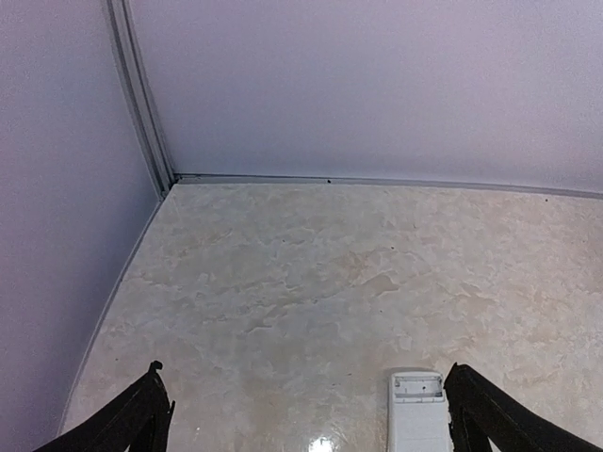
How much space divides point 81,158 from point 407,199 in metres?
0.469

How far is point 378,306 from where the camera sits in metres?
0.358

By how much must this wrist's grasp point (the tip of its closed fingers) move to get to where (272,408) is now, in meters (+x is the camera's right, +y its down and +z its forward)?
(-0.029, 0.120, 0.186)

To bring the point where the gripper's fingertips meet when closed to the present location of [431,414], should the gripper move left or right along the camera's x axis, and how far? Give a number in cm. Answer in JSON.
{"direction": "right", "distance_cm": 11.8}

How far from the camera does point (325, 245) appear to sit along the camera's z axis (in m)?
0.429

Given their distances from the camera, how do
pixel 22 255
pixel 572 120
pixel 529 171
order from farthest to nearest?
pixel 529 171 > pixel 572 120 > pixel 22 255

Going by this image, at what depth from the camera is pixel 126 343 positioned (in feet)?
1.086

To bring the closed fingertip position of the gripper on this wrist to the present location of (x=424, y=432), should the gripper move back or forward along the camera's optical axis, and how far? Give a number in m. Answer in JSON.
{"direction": "forward", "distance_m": 0.156}

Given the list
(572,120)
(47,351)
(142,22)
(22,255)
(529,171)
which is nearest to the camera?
(22,255)

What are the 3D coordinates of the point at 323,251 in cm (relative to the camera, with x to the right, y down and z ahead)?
(2.7, 3.2, 42.2)

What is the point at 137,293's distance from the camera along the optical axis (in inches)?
15.09

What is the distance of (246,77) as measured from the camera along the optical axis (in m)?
0.458

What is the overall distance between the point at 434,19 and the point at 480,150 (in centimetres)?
23.5

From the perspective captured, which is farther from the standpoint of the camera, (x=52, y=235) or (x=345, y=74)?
(x=345, y=74)

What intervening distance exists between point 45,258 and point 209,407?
24.8cm

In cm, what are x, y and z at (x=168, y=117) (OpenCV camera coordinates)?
(-22.7, -18.5, 51.1)

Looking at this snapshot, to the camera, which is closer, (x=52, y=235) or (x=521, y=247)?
(x=52, y=235)

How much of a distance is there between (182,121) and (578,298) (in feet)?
2.163

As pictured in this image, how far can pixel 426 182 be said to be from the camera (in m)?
0.548

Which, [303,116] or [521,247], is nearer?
[521,247]

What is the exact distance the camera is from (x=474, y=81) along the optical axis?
421 mm

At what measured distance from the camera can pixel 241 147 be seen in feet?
1.786

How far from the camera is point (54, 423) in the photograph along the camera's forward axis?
263mm

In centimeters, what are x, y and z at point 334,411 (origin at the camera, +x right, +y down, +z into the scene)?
(3.0, 17.2, 27.5)

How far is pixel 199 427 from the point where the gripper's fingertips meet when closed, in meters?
0.242

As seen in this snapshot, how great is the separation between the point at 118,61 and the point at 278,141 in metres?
0.291

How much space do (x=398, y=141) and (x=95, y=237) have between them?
478 millimetres
